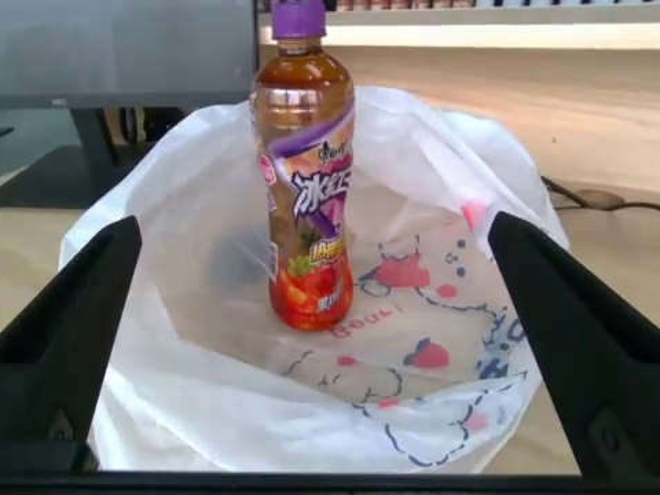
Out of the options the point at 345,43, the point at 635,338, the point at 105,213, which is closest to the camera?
the point at 635,338

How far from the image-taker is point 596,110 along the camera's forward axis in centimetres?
48.1

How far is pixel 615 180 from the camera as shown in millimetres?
509

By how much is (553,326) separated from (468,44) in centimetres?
36.9

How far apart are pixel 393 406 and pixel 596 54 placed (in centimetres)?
40.4

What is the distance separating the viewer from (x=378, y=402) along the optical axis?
257mm

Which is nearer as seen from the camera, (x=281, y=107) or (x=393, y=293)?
(x=281, y=107)

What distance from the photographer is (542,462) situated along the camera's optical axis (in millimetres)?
255

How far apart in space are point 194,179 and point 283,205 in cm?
7.1

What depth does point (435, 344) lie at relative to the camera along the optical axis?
326mm

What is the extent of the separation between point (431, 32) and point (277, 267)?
0.261 meters

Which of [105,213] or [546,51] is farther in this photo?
[546,51]

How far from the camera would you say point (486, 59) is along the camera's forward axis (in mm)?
488

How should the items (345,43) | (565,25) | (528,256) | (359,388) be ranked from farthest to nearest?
(345,43), (565,25), (359,388), (528,256)

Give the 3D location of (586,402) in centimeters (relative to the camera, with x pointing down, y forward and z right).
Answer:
(2.9, 8.7, 4.7)

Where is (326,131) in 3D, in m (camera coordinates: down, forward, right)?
(-0.064, 0.250, -0.003)

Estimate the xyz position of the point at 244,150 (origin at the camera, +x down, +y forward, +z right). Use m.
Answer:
(-0.068, 0.310, -0.061)

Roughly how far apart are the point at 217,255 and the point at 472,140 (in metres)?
0.212

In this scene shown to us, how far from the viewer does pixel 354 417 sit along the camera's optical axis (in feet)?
0.810

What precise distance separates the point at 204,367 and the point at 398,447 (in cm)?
11.2

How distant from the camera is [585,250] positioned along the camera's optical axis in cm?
42.0

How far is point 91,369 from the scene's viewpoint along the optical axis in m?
0.083

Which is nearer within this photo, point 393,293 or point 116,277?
point 116,277
